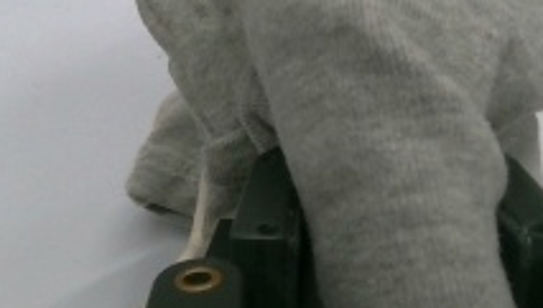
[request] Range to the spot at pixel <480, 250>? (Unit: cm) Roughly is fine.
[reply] About 7 centimeters
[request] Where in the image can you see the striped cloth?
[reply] Not found
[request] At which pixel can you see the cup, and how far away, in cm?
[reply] Not in view
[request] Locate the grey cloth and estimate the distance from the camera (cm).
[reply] <383, 108>, 7 centimeters
